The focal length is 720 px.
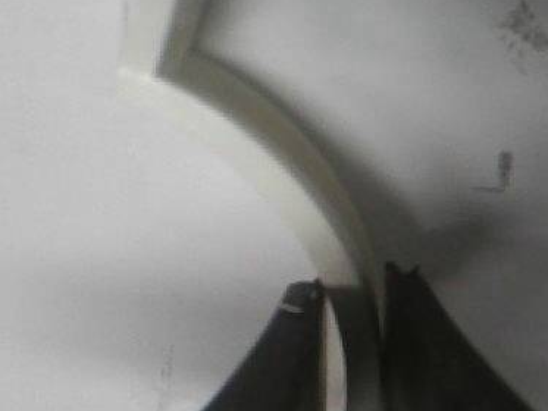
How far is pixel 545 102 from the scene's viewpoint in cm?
12.3

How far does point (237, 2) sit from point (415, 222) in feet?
0.169

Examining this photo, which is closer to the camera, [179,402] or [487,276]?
[487,276]

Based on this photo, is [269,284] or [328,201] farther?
[269,284]

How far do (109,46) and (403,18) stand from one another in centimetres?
5.3

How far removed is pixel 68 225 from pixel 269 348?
6.7cm

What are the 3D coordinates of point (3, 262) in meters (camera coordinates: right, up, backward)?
(-0.053, -0.011, -0.151)

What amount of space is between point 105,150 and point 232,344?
0.151 ft

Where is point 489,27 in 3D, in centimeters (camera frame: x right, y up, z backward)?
(3.7, 3.1, -12.0)

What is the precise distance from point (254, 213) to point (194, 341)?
0.031 metres

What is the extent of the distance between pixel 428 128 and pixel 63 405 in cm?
9.6

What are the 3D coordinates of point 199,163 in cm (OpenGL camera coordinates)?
(-1.4, 0.8, -13.7)

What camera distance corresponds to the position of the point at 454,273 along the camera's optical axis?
0.449ft

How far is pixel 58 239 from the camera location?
5.80 inches

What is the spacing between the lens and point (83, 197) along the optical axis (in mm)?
143

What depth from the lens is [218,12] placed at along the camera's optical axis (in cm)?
12.5

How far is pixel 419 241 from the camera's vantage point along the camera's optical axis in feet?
0.443

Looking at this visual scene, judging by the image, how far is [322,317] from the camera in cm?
10.5

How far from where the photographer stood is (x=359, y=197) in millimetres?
133

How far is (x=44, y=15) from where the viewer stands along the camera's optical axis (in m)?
0.131

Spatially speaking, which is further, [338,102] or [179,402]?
[179,402]
